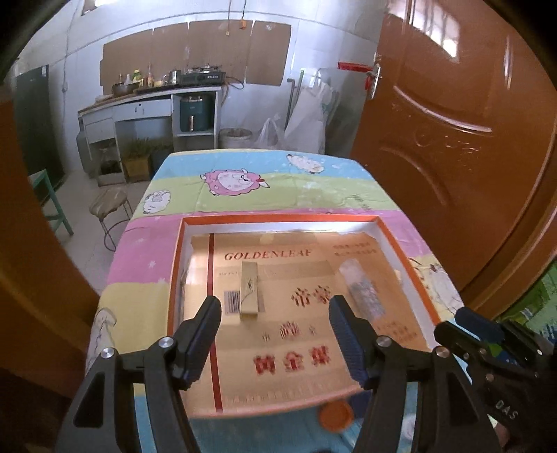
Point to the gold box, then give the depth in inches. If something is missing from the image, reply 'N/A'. (250, 291), 8.2 in
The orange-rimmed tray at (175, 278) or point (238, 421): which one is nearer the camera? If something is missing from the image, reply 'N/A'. point (238, 421)
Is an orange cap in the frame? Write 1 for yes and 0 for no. 1
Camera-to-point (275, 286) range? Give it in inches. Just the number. 9.4
